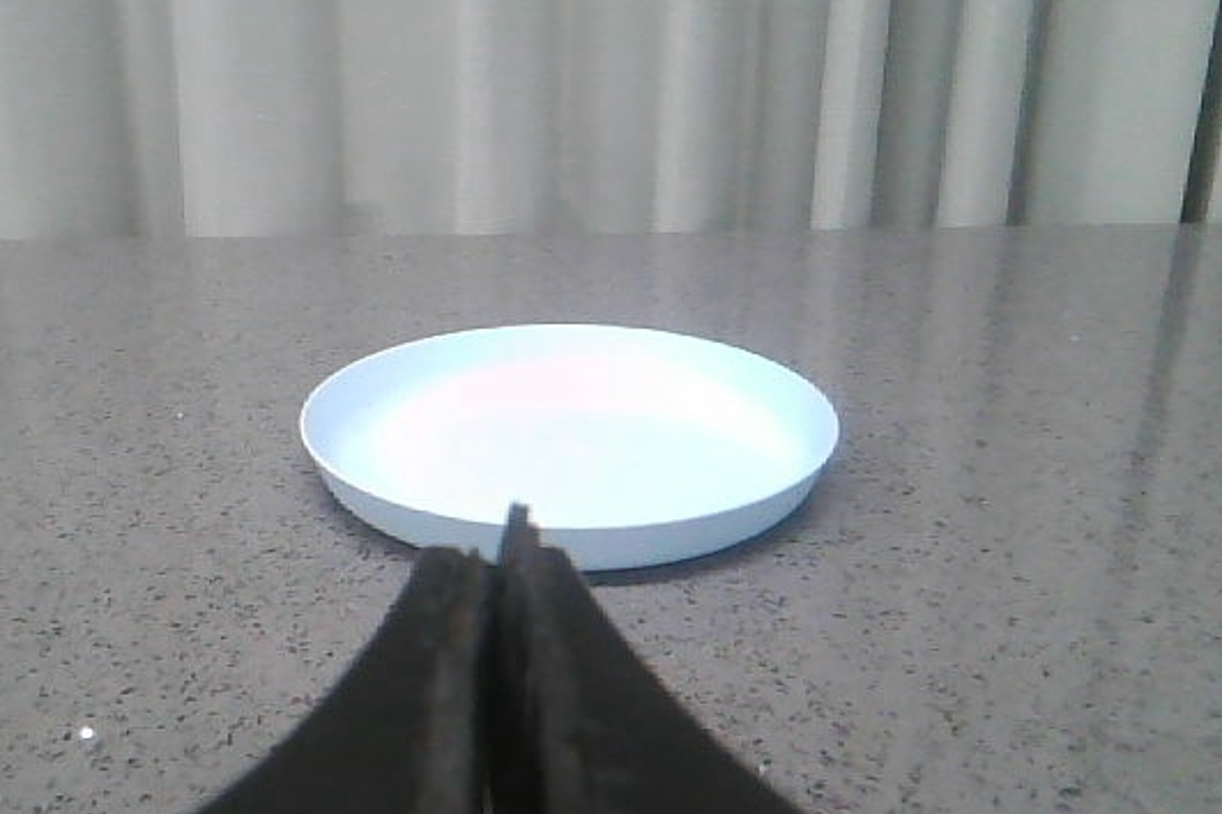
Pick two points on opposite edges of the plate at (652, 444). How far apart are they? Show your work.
Physical size ≈ 17.1 cm
Opposite edges: (307, 447), (834, 447)
Size in pixels = 834 − 307 = 527 px
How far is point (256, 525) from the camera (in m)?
0.36
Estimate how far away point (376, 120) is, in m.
0.74
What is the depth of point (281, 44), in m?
0.71
